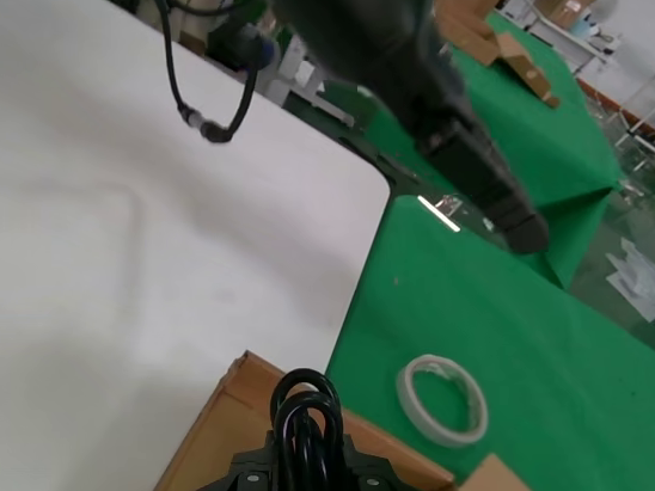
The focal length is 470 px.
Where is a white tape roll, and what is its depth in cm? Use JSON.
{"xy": [444, 367], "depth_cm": 47.6}
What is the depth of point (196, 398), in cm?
35.0
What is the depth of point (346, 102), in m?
2.409
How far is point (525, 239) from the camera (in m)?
0.306
